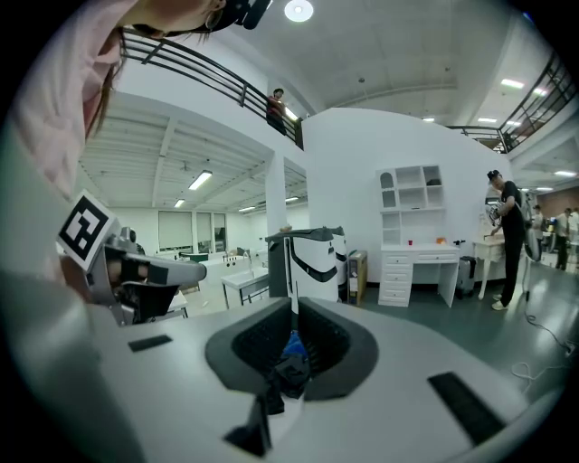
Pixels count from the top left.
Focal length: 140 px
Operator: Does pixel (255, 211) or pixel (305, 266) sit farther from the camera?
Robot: pixel (255, 211)
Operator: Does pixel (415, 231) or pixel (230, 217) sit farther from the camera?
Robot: pixel (230, 217)
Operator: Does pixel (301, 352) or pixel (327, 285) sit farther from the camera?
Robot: pixel (327, 285)
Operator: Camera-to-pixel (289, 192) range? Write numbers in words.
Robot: four hundred forty-six centimetres
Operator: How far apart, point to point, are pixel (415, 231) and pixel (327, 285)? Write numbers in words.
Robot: one hundred fifty-seven centimetres
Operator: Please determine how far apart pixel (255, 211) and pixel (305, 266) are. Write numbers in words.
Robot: five hundred thirteen centimetres
